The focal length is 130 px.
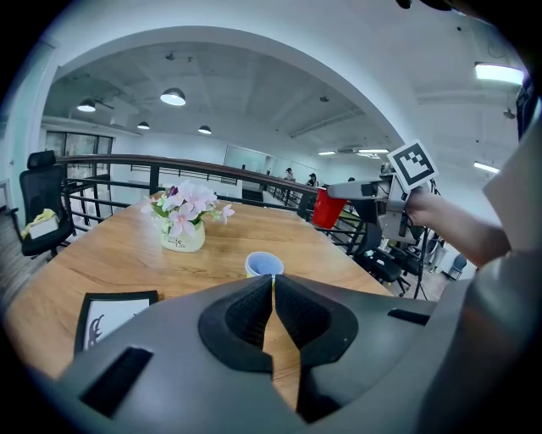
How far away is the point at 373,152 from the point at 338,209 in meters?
5.49

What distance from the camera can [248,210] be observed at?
0.79 meters

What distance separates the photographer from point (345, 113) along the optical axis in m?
2.81

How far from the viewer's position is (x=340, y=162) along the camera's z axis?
212.82 inches

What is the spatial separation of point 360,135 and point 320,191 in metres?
5.29

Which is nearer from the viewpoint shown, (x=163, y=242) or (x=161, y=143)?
(x=163, y=242)

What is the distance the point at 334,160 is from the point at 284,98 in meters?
3.77

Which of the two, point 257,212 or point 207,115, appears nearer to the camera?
point 257,212

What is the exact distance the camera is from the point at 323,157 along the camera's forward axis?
572.6 centimetres

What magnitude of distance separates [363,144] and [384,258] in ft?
16.31

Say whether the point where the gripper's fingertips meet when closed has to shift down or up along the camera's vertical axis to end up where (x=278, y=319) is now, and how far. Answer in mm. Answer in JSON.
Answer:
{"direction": "down", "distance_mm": 150}

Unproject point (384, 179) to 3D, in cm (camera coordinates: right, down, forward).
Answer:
(17.9, -5.7, 16.2)

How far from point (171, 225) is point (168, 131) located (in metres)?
6.54

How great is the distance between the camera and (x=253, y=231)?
53.4 cm

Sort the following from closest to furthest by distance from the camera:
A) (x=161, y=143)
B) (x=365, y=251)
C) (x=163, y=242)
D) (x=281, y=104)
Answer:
(x=163, y=242) < (x=365, y=251) < (x=281, y=104) < (x=161, y=143)

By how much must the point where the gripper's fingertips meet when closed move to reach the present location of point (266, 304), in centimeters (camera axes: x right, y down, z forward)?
(-1.3, 2.1, -1.7)

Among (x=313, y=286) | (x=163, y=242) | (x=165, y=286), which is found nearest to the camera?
(x=313, y=286)

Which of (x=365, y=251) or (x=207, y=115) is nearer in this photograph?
(x=365, y=251)

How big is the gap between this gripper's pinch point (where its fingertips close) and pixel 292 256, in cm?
34.3

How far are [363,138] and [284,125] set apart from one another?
3.15 meters

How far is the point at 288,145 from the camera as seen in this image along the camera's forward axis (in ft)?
18.00

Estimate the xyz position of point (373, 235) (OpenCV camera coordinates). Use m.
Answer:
(1.243, 0.252, 1.313)

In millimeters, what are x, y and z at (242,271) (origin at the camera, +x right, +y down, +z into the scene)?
(-76, 147, 308)

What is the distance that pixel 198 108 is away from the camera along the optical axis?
3.57m

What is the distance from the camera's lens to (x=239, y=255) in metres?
0.36

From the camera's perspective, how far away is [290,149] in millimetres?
5535

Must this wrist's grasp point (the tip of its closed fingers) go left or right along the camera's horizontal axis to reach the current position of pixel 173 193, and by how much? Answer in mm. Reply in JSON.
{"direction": "left", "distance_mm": 229}
